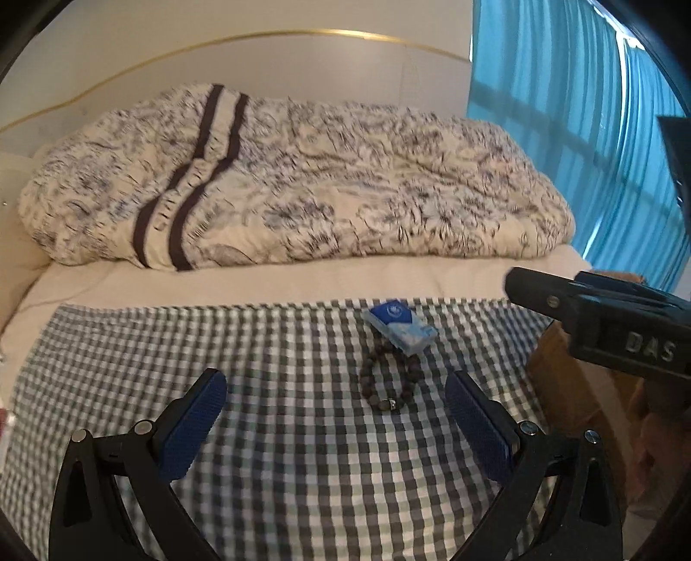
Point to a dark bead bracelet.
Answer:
(389,382)

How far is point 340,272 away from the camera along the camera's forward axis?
1.356ft

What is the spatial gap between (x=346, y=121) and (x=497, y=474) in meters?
0.777

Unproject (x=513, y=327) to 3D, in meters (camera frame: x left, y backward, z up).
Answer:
(-0.258, -0.320, -0.045)

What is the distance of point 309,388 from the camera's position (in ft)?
0.863

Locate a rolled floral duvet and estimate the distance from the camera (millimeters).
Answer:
(294, 181), 524 millimeters

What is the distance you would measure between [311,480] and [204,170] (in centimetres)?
63.2

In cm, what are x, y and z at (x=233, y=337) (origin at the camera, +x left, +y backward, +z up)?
(12.3, -30.5, -5.0)

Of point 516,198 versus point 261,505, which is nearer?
point 261,505

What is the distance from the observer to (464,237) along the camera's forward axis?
16.79 inches

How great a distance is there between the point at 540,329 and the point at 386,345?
25.4 cm

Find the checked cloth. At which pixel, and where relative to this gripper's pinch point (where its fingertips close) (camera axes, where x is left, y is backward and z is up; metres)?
(281, 432), offset (0.050, -0.091, -0.092)

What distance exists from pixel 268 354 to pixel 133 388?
176mm

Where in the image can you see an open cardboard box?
[562, 371]

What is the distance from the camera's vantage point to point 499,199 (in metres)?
0.487

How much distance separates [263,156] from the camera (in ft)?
2.050

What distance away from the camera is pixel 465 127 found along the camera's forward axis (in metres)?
0.593

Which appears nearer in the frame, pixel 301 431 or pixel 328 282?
pixel 301 431

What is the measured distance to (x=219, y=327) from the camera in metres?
0.314

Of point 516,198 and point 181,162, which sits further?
point 181,162

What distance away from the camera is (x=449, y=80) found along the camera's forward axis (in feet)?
2.674
